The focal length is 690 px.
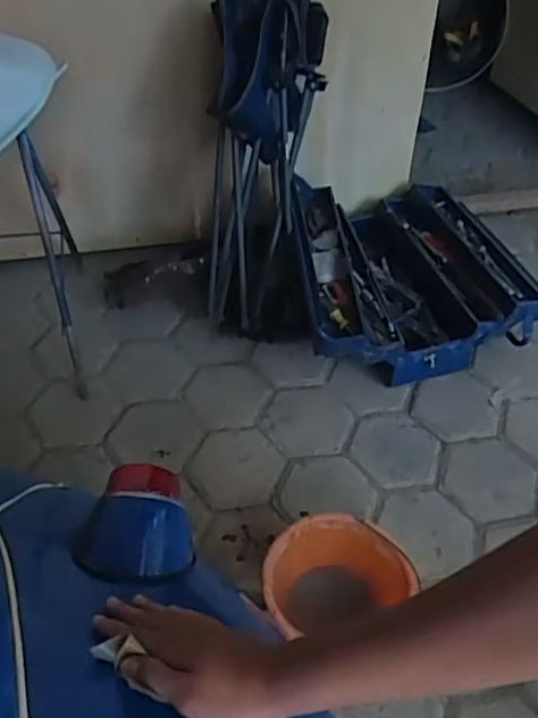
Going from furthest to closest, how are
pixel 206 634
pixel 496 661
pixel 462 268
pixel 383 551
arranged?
pixel 462 268 → pixel 383 551 → pixel 206 634 → pixel 496 661

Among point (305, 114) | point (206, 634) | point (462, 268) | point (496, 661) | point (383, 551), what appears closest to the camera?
point (496, 661)

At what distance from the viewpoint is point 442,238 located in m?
1.795

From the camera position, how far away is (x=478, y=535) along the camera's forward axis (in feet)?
4.399

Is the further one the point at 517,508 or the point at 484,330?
the point at 484,330

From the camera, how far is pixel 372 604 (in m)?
1.174

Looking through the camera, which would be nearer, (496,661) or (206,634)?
(496,661)

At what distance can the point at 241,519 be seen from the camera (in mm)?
1370

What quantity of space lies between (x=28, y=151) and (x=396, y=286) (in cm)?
90.1

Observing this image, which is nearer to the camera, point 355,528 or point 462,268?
point 355,528

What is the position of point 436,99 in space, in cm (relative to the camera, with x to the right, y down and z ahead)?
(58.7, -90.9, 242.5)

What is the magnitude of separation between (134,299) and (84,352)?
7.65 inches

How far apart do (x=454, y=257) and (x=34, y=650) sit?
1.372 m

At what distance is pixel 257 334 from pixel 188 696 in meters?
1.272

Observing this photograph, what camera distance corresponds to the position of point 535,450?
1.504 meters

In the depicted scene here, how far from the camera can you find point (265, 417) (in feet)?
5.081

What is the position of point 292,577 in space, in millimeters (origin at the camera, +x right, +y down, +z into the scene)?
(40, 380, 1195)

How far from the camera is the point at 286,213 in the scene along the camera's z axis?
68.49 inches

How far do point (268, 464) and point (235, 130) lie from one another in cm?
71.0

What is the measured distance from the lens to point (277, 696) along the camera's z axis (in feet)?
1.467

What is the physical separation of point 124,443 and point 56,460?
145 millimetres

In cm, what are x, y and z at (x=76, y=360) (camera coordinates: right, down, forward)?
(-43.2, 0.4, 153.5)

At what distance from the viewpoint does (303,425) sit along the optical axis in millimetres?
1528
